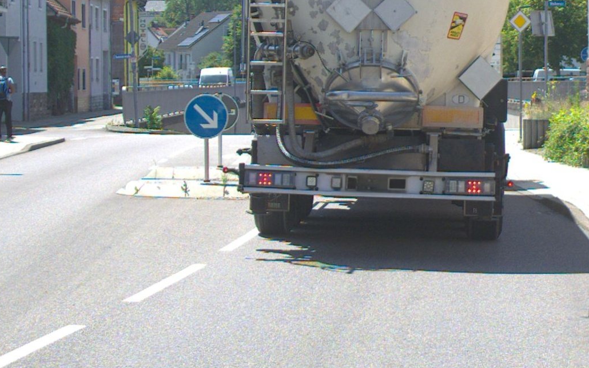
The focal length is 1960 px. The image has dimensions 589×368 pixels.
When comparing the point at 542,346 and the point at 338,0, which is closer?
the point at 542,346

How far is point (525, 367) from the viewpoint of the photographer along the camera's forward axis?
1086 cm

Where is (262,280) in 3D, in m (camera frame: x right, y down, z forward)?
(-0.25, 0.77, 15.63)

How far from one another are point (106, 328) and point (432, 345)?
2111 millimetres

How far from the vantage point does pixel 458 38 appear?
56.6ft

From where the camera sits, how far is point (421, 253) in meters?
18.3

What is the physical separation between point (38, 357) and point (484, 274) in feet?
20.7

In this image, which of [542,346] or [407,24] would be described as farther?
[407,24]

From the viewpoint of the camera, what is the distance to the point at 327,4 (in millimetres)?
17204

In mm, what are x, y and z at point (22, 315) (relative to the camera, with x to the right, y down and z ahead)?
(-1783, 852, 12943)

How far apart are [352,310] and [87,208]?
412 inches

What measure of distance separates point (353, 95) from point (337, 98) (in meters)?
0.58

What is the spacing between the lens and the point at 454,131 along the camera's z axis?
17.7 meters

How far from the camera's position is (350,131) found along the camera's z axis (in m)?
17.8

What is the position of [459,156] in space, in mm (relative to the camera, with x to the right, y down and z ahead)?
(1465, -245, 17369)

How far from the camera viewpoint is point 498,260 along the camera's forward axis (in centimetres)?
1776

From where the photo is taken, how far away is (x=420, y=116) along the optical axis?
17.6 meters

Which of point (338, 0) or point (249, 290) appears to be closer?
point (249, 290)

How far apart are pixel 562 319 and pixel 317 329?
1868 mm

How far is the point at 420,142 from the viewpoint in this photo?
17.9 metres

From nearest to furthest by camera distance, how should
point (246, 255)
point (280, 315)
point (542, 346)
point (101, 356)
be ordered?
point (101, 356) < point (542, 346) < point (280, 315) < point (246, 255)

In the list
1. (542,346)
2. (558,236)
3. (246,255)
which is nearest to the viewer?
(542,346)

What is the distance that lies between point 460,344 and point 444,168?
556 cm
